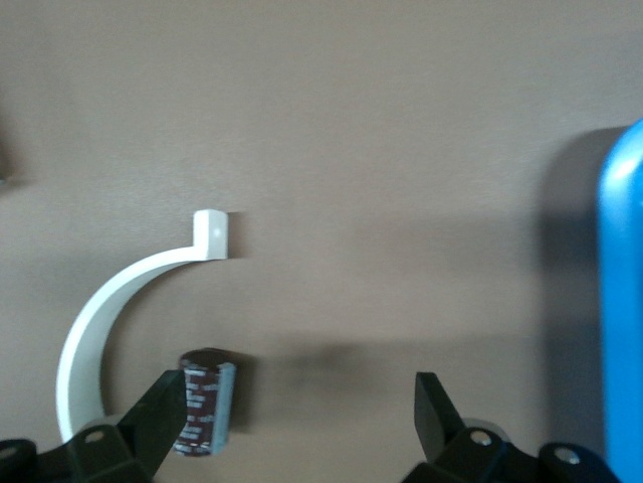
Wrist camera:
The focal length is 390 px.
Operator: Please verify whether the lens is less than 40 cm from the white curved clip near 112,303.
Robot: yes
Operator: From this vantage point, how far off is the surface at 257,345? Round it.
Robot: 22 cm
Operator: From this vantage point, how far off is the surface at 319,85? Round it.
Robot: 20 cm
